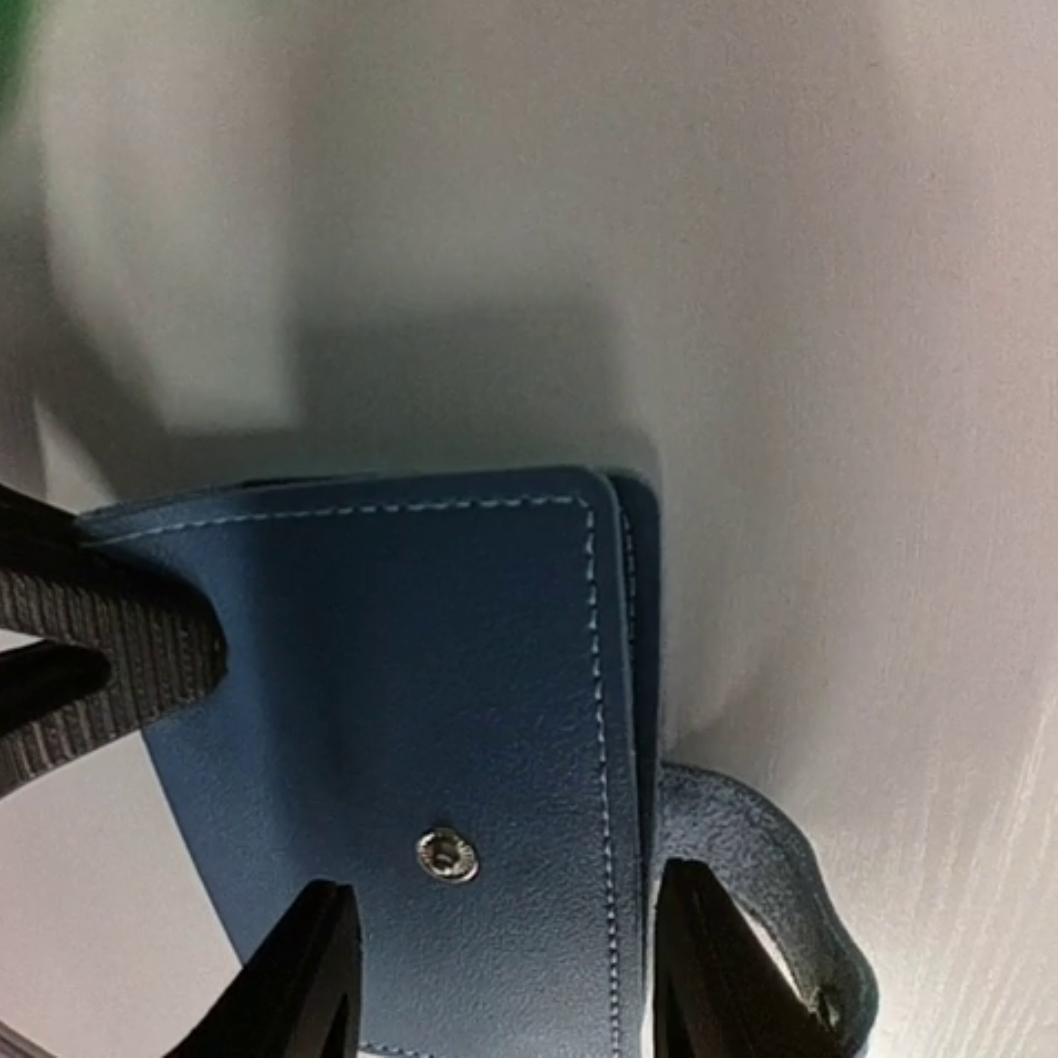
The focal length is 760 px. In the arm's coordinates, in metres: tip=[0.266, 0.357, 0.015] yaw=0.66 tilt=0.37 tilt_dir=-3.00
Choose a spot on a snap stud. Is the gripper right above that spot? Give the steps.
Snap stud: pixel (445, 853)
Where the gripper would land: (498, 892)
Gap right in the picture ~ -0.007 m
Gap up in the picture ~ 0.006 m
Picture right, in the arm's axes = (cos(yaw), sin(yaw)) = (cos(0.66), sin(0.66)) = (0.790, 0.613)
Picture up, in the arm's axes = (-sin(yaw), cos(yaw)) = (-0.613, 0.790)
Move = gap right * picture right + gap up * picture up = -0.007 * (0.790, 0.613) + 0.006 * (-0.613, 0.790) = (-0.009, 0.000) m
New position = tip + move = (0.266, 0.357) + (-0.009, 0.000) = (0.257, 0.357) m
Distance to move = sqrt((-0.009)**2 + 0.000**2) = 0.009 m
Lined up (within 0.02 m)? 0.009 < 0.02, so yes
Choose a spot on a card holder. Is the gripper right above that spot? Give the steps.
Card holder: pixel (397, 660)
Where the gripper would land: (498, 892)
Gap right in the picture ~ -0.012 m
Gap up in the picture ~ 0.035 m
Picture right, in the arm's axes = (cos(yaw), sin(yaw)) = (cos(0.66), sin(0.66)) = (0.790, 0.613)
Picture up, in the arm's axes = (-sin(yaw), cos(yaw)) = (-0.613, 0.790)
Move = gap right * picture right + gap up * picture up = -0.012 * (0.790, 0.613) + 0.035 * (-0.613, 0.790) = (-0.031, 0.020) m
New position = tip + move = (0.266, 0.357) + (-0.031, 0.020) = (0.235, 0.377) m
Distance to move = sqrt((-0.031)**2 + 0.020**2) = 0.037 m
Lined up (within 0.02 m)? 0.037 >= 0.02, so no
